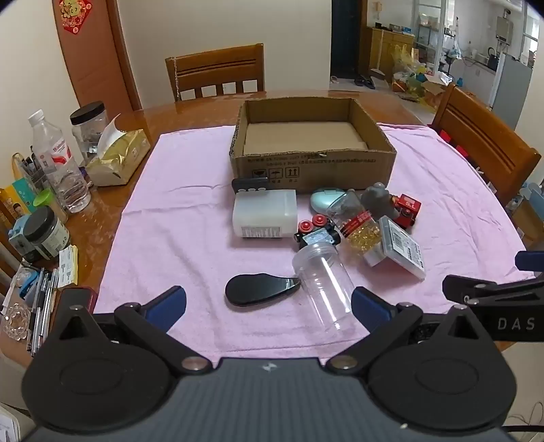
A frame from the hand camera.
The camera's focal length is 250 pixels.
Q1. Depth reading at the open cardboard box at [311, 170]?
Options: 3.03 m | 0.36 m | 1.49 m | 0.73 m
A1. 0.36 m

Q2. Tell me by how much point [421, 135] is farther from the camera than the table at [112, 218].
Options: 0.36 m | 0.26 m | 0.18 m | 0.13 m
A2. 0.13 m

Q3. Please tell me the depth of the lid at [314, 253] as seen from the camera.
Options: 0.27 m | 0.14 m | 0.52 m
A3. 0.27 m

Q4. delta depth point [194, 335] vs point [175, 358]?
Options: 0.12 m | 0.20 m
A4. 0.20 m

